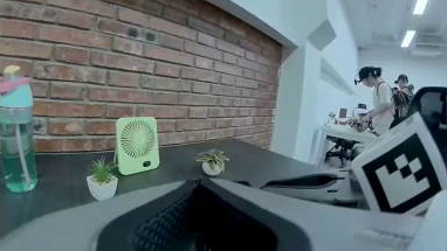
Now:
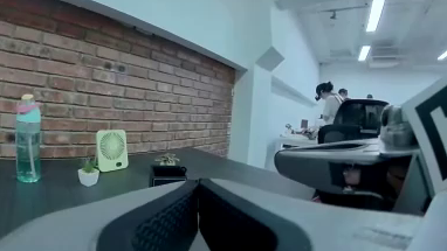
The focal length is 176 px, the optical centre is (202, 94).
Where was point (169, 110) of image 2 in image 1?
[208, 92]
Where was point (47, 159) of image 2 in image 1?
[54, 153]
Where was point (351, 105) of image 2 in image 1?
[426, 94]
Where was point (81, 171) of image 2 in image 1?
[91, 178]
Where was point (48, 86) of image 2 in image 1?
[54, 59]
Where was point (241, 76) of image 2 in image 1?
[289, 54]
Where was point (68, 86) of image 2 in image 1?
[80, 59]
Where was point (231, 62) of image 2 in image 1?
[280, 36]
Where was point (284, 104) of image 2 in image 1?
[327, 90]
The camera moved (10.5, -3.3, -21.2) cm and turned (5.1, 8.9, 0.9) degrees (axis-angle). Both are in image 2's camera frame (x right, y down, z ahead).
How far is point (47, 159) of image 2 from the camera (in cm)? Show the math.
In image 1: (54, 153)
Lens distortion: too large to triangulate
Depth by eye ≈ 58.0 cm
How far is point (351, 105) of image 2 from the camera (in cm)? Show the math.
In image 1: (426, 94)
Lens distortion: too large to triangulate
Depth by eye ≈ 81.2 cm
